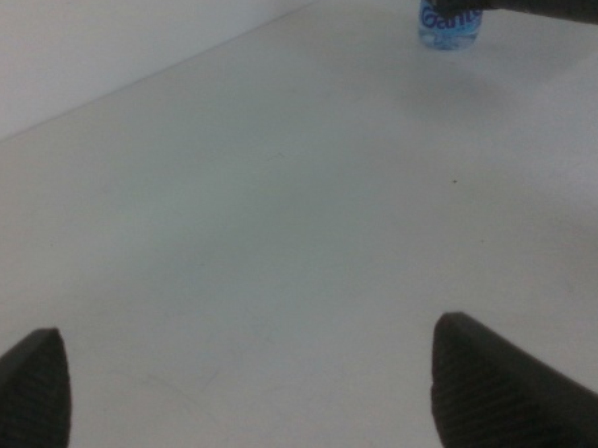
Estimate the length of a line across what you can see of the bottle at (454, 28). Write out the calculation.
Actual size ≈ 6.1 cm
Edge pixels: (418, 22), (476, 33)
Size in the image = sqrt((476 - 418)^2 + (33 - 22)^2) = 59 px
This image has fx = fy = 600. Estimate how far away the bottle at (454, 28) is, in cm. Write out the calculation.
Distance = focal length * actual size / size in the image = 600 * 6.1 / 59 = 62.0 cm
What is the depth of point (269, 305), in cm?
43.7
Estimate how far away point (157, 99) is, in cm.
67.3
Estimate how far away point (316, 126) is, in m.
0.59
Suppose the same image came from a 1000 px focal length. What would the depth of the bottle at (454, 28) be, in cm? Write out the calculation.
Distance = focal length * actual size / size in the image = 1000 * 6.1 / 59 = 103.4 cm
